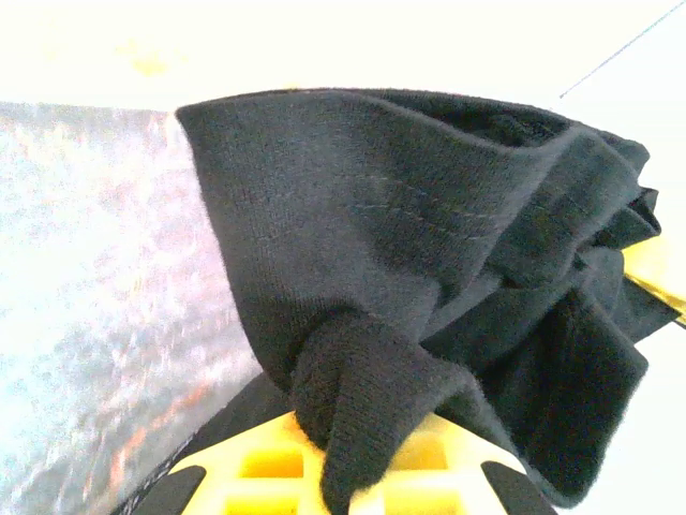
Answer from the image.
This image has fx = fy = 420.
Quick one: depth of the spot at pixel column 638, row 430 in centimeters?
55.5
Depth reading at the t-shirt at column 429, row 248 in centimeters?
9.6
Please tell me the depth of the spot at pixel column 478, row 254 as seen from the camera. Report lengths in centimeters.
9.8
Please determine how far apart the t-shirt at column 429, row 248 and the spot at pixel column 270, row 466 are. Report lengths in centimeters.
5.5
What's the distance between the spot at pixel column 478, row 254 and the spot at pixel column 638, row 430 in centimeters?
62.8
Tell me the distance from the camera to the spot at pixel column 270, row 466. Report lengths in centimeters.
7.0
